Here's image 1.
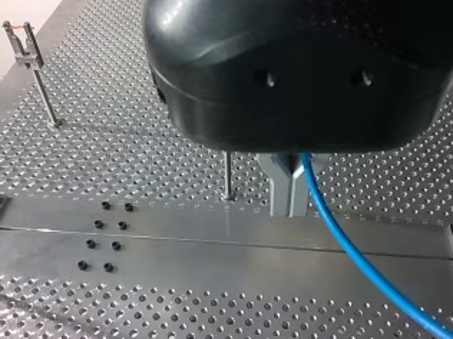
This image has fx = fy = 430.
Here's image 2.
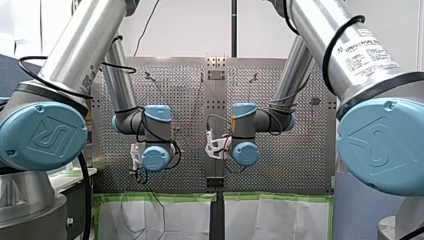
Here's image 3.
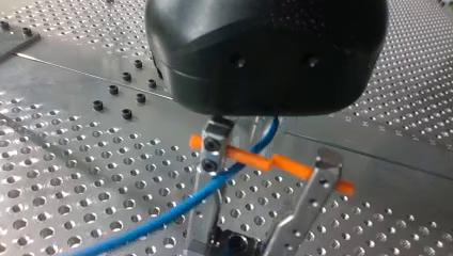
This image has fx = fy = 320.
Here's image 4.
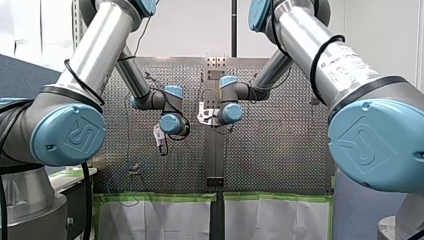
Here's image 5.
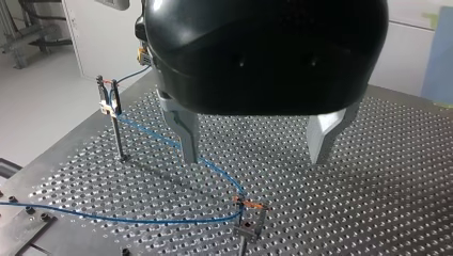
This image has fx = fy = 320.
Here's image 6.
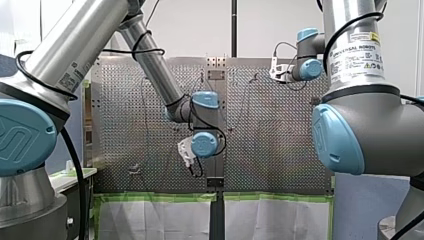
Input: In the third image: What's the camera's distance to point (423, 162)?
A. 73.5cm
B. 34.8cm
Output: B
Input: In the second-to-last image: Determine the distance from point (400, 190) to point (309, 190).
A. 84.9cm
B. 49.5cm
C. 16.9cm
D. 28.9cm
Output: C
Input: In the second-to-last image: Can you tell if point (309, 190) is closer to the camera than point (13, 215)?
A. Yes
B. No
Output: B
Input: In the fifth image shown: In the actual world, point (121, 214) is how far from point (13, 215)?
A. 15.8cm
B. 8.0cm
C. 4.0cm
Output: A
